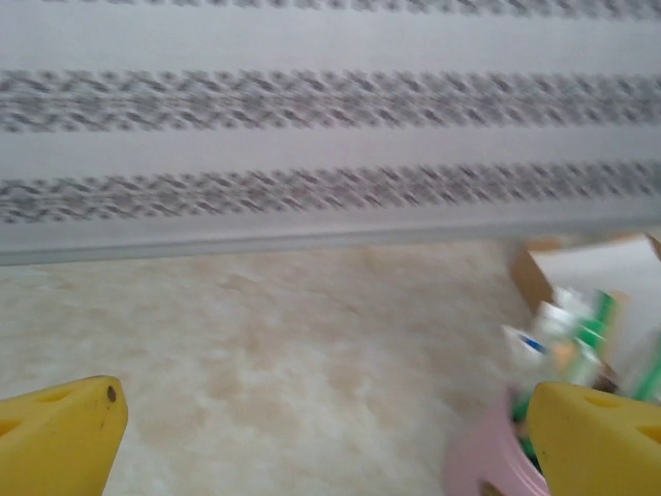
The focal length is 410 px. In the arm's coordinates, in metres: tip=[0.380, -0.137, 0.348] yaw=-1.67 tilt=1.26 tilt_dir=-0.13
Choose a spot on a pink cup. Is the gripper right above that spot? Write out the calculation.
Pink cup: pixel (488, 464)
Where the gripper would land: below the picture
Offset right in the picture ≈ 0.145 m
Offset up in the picture ≈ 0.065 m
Picture right, in the arm's axes = (cos(yaw), sin(yaw)) = (cos(-1.67), sin(-1.67)) = (-0.099, -0.995)
Picture up, in the arm's axes = (-sin(yaw), cos(yaw)) = (0.995, -0.099)
Move = offset right · picture right + offset up · picture up = 0.145 · (-0.099, -0.995) + 0.065 · (0.995, -0.099) = (0.050, -0.151) m
Target = tip + move = (0.380, -0.137) + (0.050, -0.151) = (0.430, -0.288) m
Length of the move = √(0.050² + (-0.151)²) = 0.159 m
Lined up (within 0.02 m)? 0.159 ≥ 0.02, so no
